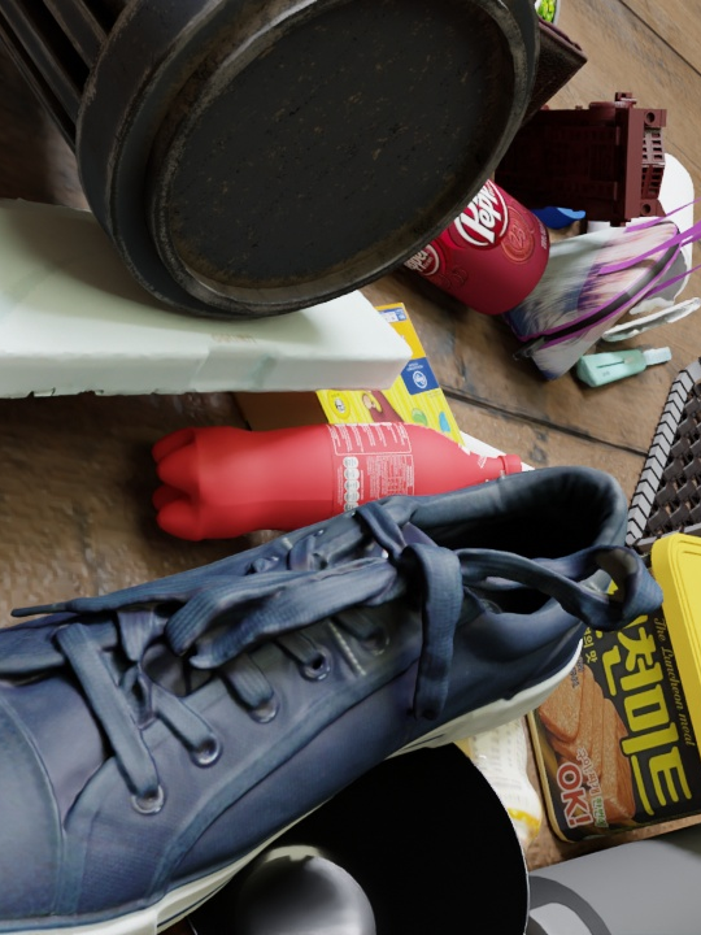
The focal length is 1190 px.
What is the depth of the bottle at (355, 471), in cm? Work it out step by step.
Edge pixels: (157, 476), (526, 469)
Real size ≈ 14.2 cm
Size in pixels = sqrt((526 - 157)^2 + (476 - 469)^2) = 369 px
Distance from the camera = focal length * real size / size in pixels = 1190 * 14.2 / 369 = 45.8 cm
